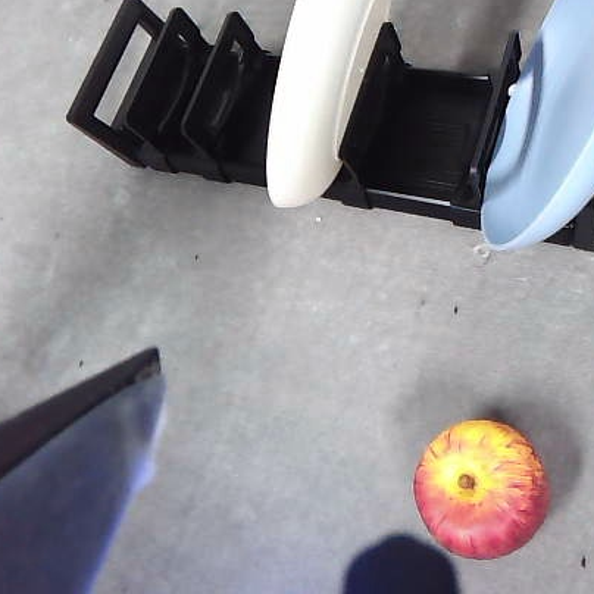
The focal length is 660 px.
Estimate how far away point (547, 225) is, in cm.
32.2
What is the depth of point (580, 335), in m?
0.416
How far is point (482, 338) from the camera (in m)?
0.433
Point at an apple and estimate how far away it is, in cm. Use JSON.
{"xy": [481, 488], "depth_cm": 34.5}
